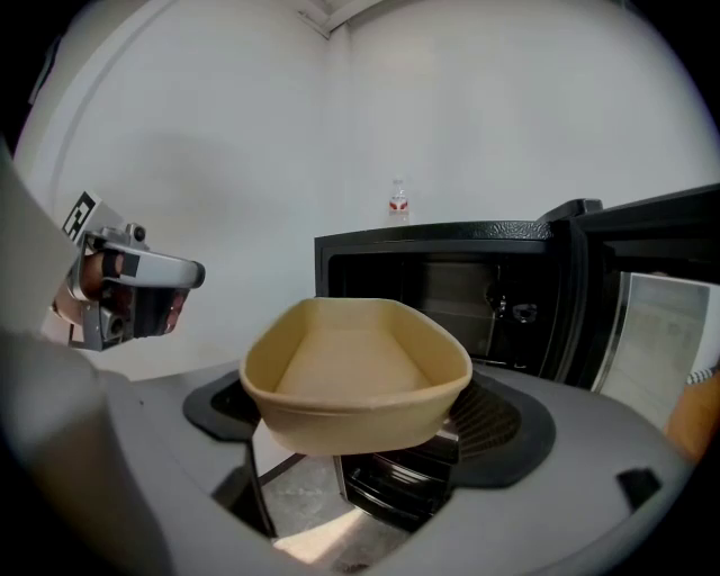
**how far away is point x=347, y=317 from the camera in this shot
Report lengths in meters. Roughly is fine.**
approx. 0.16 meters

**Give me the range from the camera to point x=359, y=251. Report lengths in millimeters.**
approx. 250 millimeters

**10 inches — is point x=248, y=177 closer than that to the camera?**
no

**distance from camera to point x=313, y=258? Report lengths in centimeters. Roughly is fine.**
approx. 69 centimeters

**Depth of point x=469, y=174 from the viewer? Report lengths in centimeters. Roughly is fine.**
approx. 41 centimeters

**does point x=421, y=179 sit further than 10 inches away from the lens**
yes

